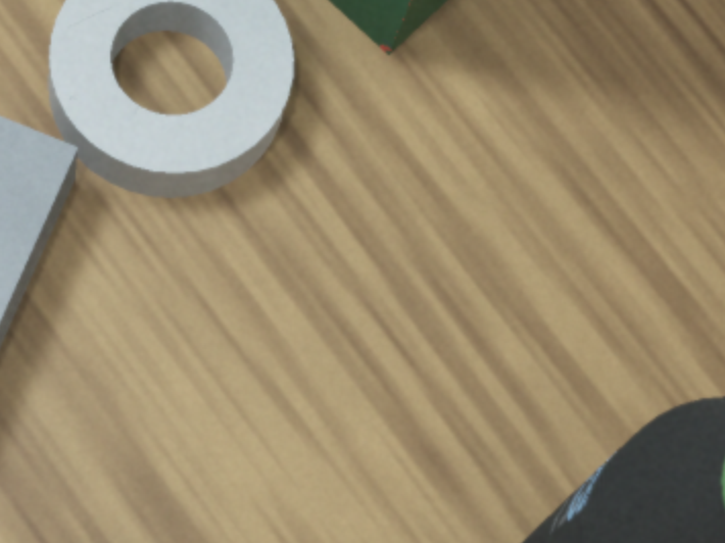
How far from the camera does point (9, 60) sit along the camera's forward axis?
627mm

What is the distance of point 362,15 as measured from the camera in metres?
0.64

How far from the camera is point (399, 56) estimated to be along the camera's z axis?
64.3 cm

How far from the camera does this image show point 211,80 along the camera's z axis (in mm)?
633

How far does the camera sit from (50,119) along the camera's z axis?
623mm
